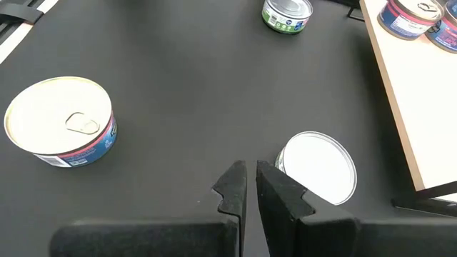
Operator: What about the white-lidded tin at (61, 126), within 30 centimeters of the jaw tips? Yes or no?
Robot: Yes
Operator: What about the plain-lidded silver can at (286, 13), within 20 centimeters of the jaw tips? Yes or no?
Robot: No
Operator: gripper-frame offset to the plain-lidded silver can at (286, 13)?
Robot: Right by 8.4 centimeters / up by 10.1 centimeters / forward by 33.3 centimeters
